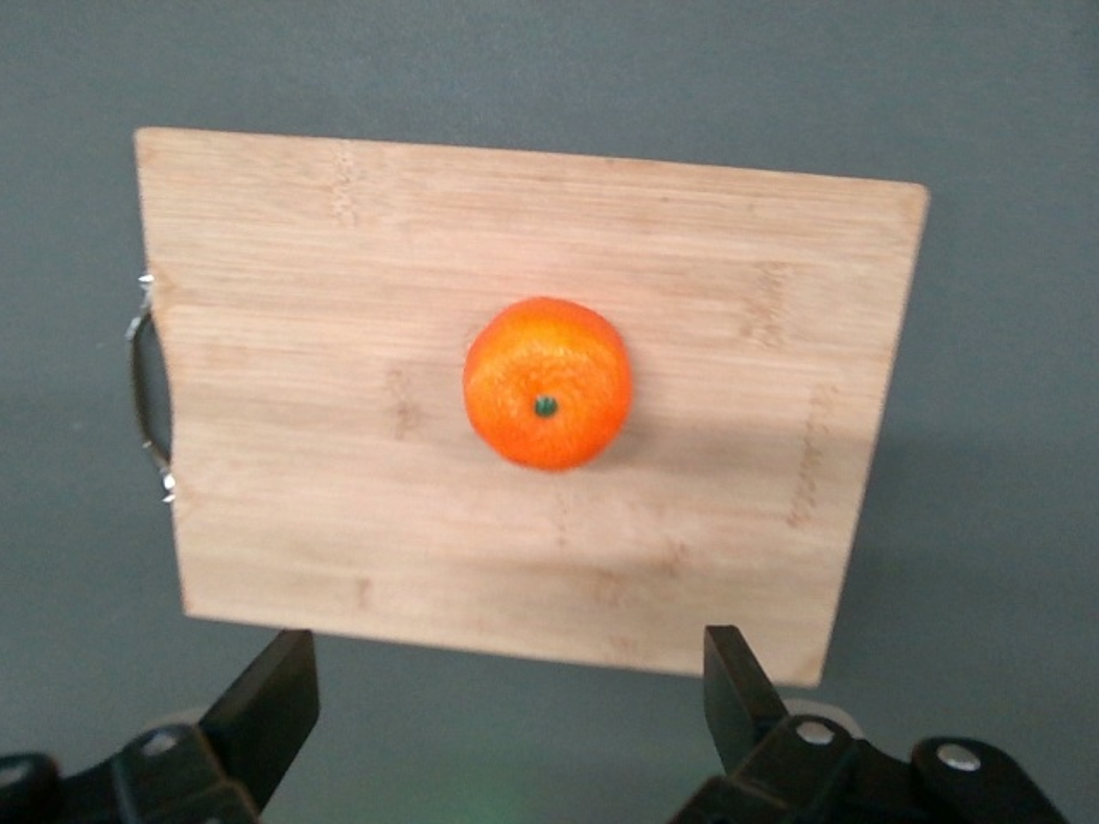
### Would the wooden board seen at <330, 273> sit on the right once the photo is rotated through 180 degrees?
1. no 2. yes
2

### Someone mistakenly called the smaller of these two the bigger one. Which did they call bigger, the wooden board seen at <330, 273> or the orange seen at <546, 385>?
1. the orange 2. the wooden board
1

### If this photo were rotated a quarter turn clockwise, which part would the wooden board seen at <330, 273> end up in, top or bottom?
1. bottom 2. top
2

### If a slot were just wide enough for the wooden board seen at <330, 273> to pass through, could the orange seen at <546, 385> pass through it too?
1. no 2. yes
2

